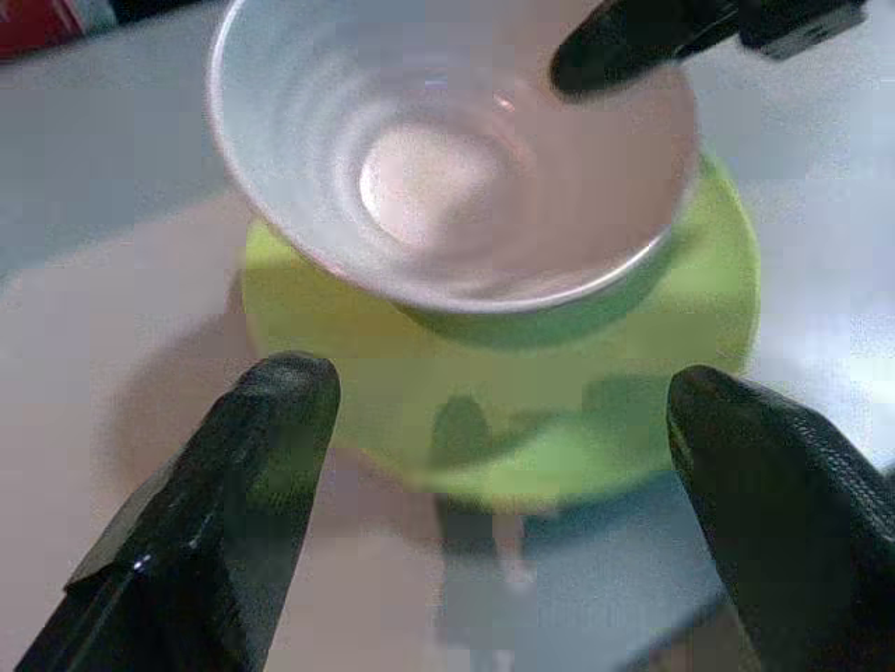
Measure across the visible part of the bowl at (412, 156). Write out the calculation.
Physical span ≈ 13.6 cm
Edges: (224, 156), (697, 156)
Span in pixels = 697 - 224 = 473 px
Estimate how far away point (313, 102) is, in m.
0.199
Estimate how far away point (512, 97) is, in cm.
22.7
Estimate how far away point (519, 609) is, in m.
0.162
